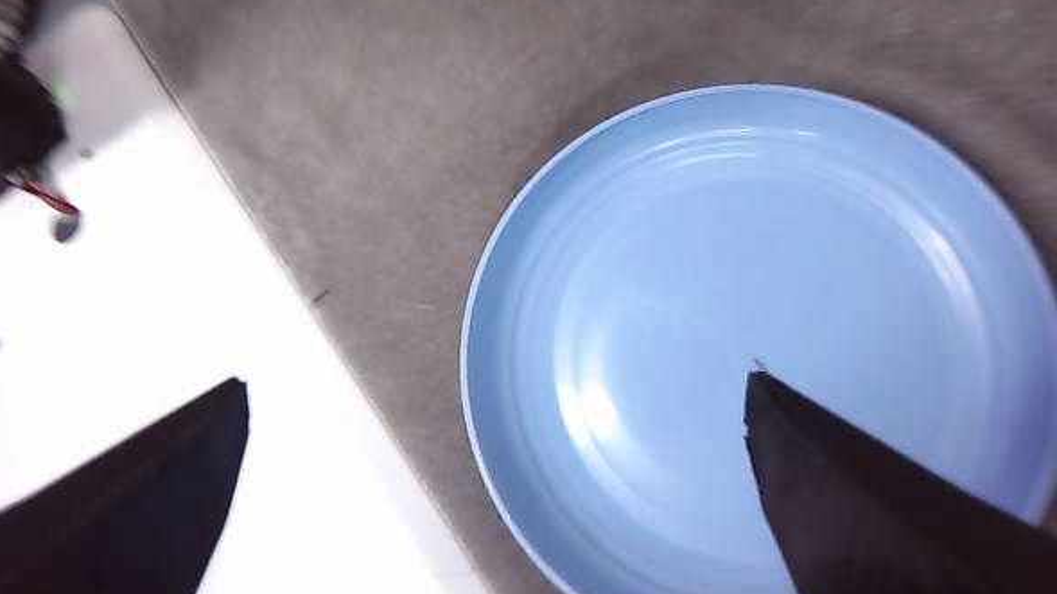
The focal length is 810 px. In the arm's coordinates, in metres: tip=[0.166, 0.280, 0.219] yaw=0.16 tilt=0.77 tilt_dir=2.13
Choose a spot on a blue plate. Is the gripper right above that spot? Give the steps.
Blue plate: at (724, 228)
Where the gripper would land: (677, 449)
Offset right in the picture ≈ 0.023 m
Offset up in the picture ≈ 0.079 m
Picture right, in the arm's axes = (cos(yaw), sin(yaw)) = (cos(0.16), sin(0.16)) = (0.987, 0.159)
Picture up, in the arm's axes = (-sin(yaw), cos(yaw)) = (-0.159, 0.987)
Move = offset right × picture right + offset up × picture up = 0.023 × (0.987, 0.159) + 0.079 × (-0.159, 0.987) = (0.010, 0.082) m
Goal = tip + move = (0.166, 0.280) + (0.010, 0.082) = (0.176, 0.362) m
Length of the move = √(0.010² + 0.082²) = 0.083 m
Lined up (within 0.02 m)? 0.083 ≥ 0.02, so no
